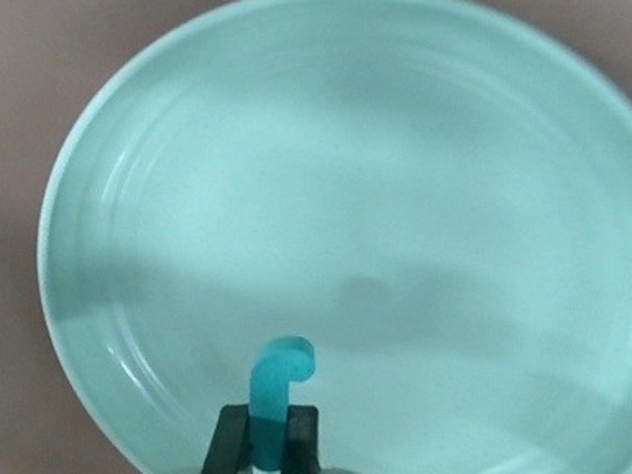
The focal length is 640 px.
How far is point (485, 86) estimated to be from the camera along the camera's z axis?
16.8 cm

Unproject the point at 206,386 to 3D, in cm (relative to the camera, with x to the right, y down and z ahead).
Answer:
(-4.0, 5.3, 23.0)

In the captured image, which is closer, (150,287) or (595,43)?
(595,43)

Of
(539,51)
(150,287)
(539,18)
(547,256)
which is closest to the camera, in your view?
(539,51)

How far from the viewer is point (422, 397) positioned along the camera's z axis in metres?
0.222

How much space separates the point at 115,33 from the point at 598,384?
18.4 cm

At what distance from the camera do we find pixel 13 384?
0.254 metres

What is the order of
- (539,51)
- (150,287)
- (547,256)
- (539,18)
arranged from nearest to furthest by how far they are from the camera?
(539,51) < (539,18) < (547,256) < (150,287)

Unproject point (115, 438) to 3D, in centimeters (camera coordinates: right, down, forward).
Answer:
(-6.9, 6.9, 22.2)

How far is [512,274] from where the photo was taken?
0.649 ft

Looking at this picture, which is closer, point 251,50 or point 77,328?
point 251,50

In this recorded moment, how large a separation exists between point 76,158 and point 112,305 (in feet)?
0.183

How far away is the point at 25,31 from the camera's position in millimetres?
191

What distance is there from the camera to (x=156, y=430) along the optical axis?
0.229 meters

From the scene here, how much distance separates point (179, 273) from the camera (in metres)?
0.214

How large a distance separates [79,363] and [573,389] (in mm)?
162

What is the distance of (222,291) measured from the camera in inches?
8.47

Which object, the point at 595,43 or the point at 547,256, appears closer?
the point at 595,43

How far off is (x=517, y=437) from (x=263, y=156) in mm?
128

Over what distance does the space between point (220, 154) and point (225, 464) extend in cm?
9.5

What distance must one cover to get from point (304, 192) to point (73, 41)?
8.5cm

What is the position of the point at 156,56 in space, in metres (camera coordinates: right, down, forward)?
(-0.042, -0.047, 0.163)

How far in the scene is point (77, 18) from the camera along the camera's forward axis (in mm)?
187
